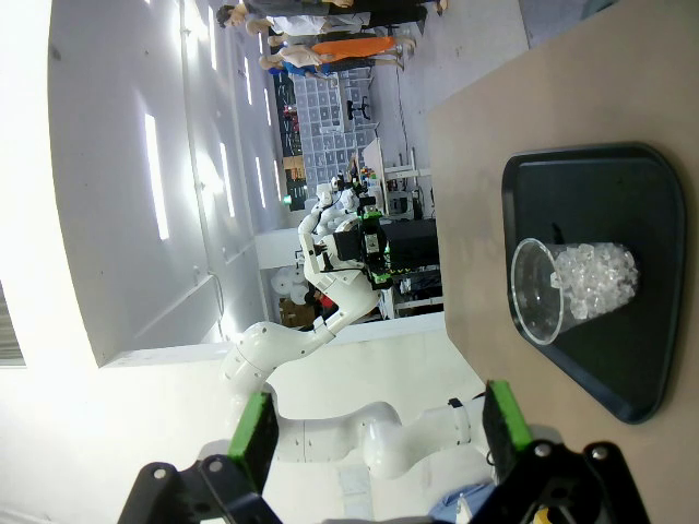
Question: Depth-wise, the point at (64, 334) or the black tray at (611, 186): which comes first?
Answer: The black tray at (611, 186).

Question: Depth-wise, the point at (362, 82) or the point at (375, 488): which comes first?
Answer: The point at (375, 488).

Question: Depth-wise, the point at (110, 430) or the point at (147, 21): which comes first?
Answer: The point at (110, 430).

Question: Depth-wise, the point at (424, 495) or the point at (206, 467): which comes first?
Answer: The point at (206, 467).

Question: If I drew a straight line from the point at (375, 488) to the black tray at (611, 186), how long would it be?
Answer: Approx. 2.33 meters.

